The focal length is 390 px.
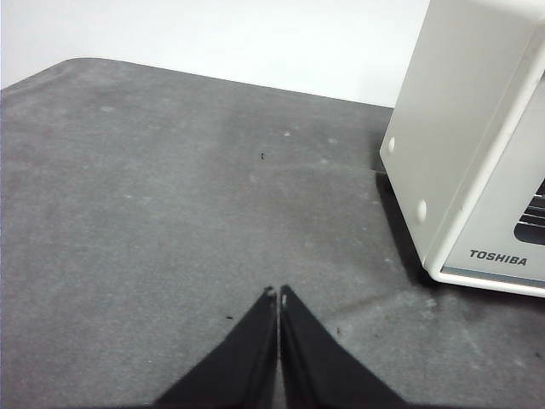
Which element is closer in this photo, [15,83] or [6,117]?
[6,117]

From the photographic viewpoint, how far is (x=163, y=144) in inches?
17.37

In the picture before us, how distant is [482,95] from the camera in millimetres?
238

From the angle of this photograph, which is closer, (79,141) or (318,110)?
(79,141)

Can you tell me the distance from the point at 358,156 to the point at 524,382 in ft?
1.017

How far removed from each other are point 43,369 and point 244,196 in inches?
8.53

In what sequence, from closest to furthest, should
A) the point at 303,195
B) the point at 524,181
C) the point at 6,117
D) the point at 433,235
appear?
1. the point at 524,181
2. the point at 433,235
3. the point at 303,195
4. the point at 6,117

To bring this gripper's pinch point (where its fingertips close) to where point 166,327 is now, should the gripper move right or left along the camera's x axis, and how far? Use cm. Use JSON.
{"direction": "left", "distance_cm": 7.1}

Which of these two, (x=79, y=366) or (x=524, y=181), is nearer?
(x=79, y=366)

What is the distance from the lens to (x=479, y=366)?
0.833 feet

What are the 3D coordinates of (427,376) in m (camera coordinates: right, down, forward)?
(0.092, 0.107, 0.242)

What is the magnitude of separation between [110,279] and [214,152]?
21.5 cm

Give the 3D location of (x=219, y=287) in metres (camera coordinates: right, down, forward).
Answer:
(-0.042, 0.059, 0.276)

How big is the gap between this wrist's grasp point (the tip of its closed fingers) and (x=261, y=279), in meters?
0.169

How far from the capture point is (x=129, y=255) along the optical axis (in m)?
0.289

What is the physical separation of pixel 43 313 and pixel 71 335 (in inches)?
1.03

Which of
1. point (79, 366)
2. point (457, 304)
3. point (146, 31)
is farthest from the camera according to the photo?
point (146, 31)

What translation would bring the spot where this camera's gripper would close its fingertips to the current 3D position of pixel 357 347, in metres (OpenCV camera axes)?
(0.050, 0.063, 0.128)

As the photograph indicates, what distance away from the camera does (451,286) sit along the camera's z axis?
31.4 cm

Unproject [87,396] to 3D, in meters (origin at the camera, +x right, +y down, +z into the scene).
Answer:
(-0.099, 0.099, 0.201)

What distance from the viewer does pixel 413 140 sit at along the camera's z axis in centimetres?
34.2

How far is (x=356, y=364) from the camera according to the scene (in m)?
0.077

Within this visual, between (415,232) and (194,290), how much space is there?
0.574ft

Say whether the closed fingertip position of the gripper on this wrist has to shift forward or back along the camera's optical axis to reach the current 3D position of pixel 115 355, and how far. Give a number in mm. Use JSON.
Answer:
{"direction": "forward", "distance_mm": 99}

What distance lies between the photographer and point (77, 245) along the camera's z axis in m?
0.289

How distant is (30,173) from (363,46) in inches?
20.16

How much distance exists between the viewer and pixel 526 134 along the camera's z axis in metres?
0.217
